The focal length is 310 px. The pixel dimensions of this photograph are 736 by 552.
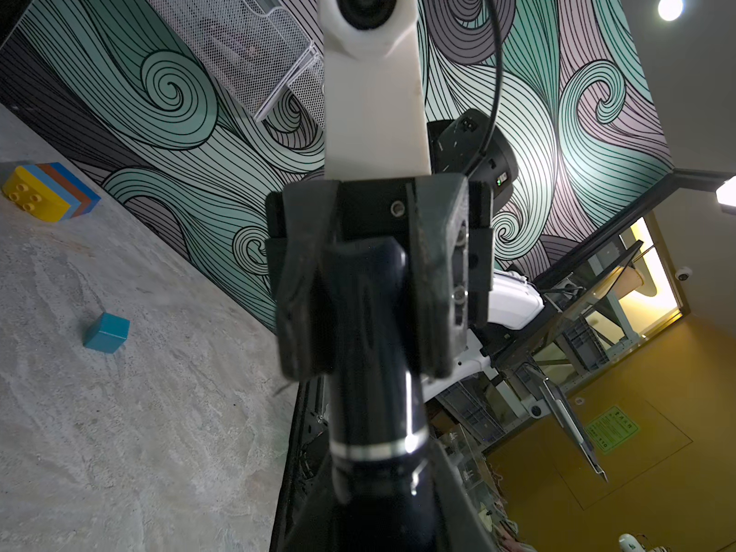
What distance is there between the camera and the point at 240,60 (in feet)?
1.684

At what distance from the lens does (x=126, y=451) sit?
0.339m

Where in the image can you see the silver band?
[373, 447]

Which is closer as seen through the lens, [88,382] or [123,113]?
[88,382]

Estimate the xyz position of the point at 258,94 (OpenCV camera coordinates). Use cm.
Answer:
(-18.1, -28.3, 53.2)

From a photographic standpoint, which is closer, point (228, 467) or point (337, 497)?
point (337, 497)

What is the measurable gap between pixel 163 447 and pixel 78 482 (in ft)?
0.265

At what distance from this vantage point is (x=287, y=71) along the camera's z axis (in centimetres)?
52.2

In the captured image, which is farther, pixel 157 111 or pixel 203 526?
pixel 157 111

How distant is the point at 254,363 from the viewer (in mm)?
582

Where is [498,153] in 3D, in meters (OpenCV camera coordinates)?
(0.085, -0.074, 0.197)

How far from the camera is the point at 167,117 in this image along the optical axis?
60.6 cm

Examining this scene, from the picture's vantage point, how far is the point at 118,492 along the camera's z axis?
0.310 m

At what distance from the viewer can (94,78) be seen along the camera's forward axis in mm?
575

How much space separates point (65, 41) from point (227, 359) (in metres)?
0.568

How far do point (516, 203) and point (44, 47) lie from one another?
92.9 cm

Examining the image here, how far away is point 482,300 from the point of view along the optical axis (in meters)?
0.145

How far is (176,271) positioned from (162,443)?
0.300 meters
